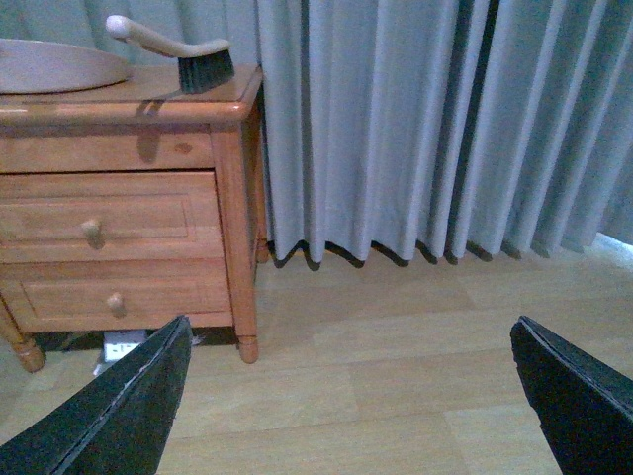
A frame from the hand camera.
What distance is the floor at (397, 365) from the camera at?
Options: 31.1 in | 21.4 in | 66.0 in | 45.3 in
31.1 in
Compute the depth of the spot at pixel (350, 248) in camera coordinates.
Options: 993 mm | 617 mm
993 mm
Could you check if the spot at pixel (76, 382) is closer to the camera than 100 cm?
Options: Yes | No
Yes
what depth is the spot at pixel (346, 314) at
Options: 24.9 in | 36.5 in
36.5 in
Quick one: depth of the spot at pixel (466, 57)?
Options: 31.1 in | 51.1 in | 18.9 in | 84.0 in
31.1 in
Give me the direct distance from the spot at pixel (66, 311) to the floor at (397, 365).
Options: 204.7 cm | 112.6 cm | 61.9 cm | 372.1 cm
61.9 cm
